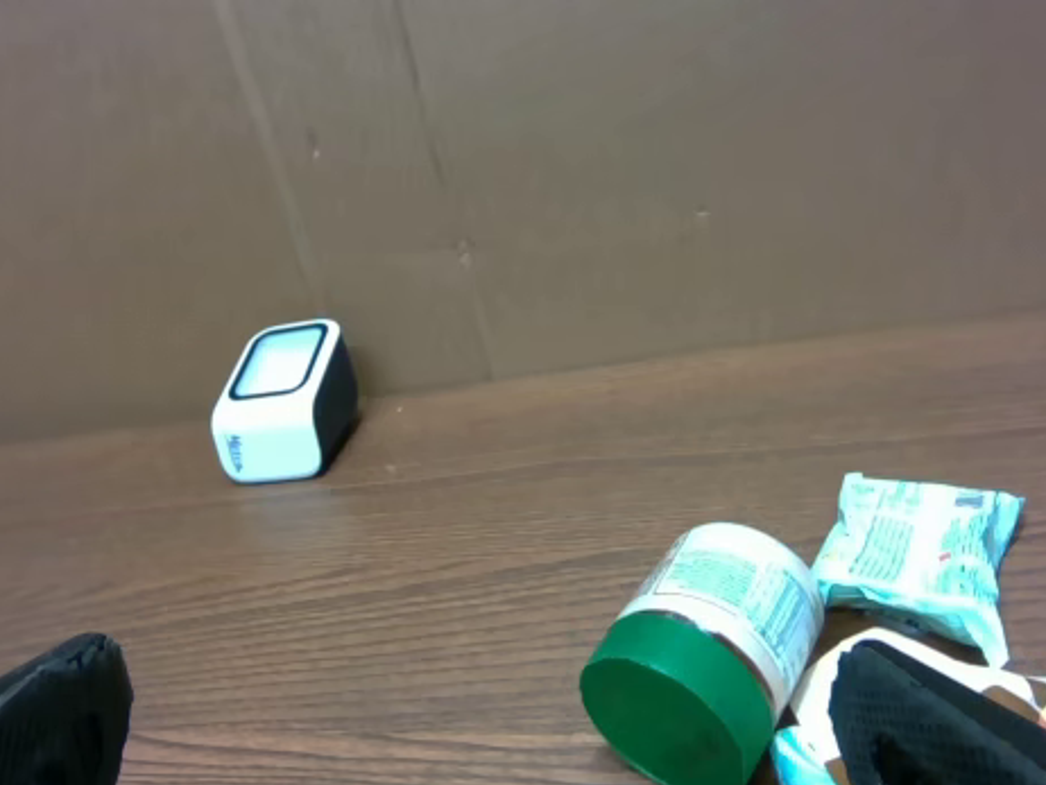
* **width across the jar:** 0.063 m
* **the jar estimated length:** 0.100 m
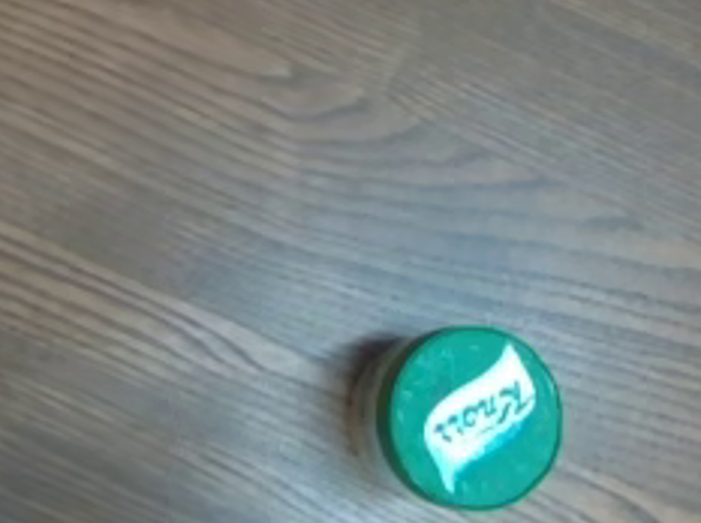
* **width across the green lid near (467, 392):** 0.068 m
